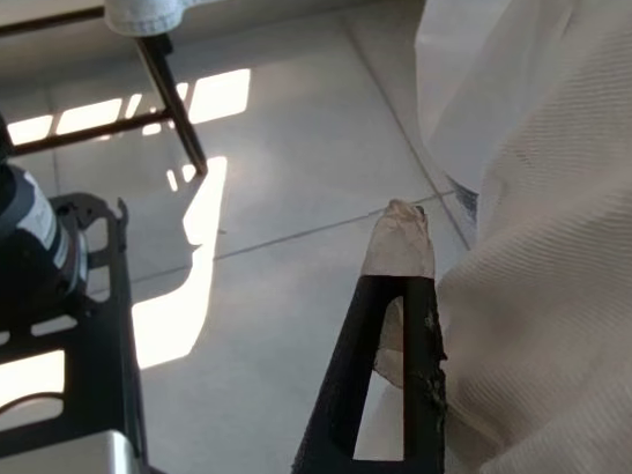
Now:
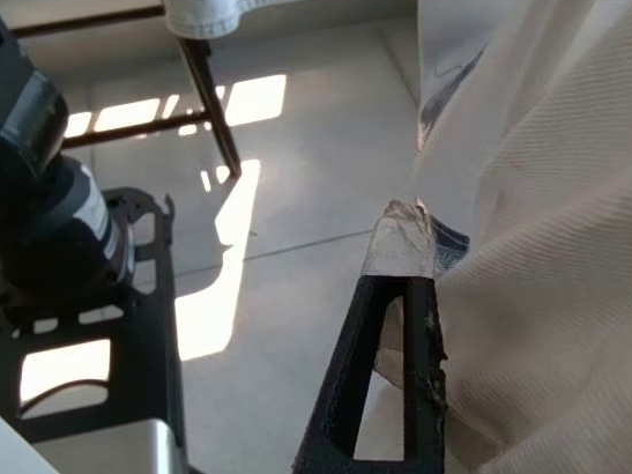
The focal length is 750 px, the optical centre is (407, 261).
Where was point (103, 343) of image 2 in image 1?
[57, 355]
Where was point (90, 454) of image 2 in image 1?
[44, 471]
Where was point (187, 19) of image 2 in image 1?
[126, 16]
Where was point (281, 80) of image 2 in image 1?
[245, 74]
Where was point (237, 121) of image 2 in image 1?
[201, 119]
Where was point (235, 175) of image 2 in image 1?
[201, 173]
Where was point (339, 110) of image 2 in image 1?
[304, 102]
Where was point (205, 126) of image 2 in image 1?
[168, 125]
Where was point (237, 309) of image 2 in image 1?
[208, 309]
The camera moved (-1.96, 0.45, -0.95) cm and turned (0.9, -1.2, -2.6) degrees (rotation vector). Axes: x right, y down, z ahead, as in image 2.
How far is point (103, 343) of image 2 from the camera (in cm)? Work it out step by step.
Match in image 1: (57, 355)
Lens distortion: small
Corrected for the turn = (57, 355) rotated by (-0.9, 1.2, 2.6) degrees = (71, 351)
Disparity in x = 71 - 103 = -32 px
Pixels from centre = 71 - 407 = -336 px
Depth = (focal length × move right - pixels from centre × move ahead) / disparity = (750 × (-1.96) - (-336) × (-0.95)) / (-32) = (-1470 - 319.2) / (-32) = -1789.2 / (-32) = 55.9 cm
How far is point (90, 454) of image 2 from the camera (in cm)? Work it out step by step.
Match in image 1: (44, 471)
Lens distortion: small
Corrected for the turn = (44, 471) rotated by (-0.9, 1.2, 2.6) degrees = (52, 465)
Disparity in x = 52 - 90 = -38 px
Pixels from centre = 52 - 407 = -355 px
Depth = (focal length × move right - pixels from centre × move ahead) / disparity = (750 × (-1.96) - (-355) × (-0.95)) / (-38) = (-1470 - 337.25) / (-38) = -1807.25 / (-38) = 47.6 cm
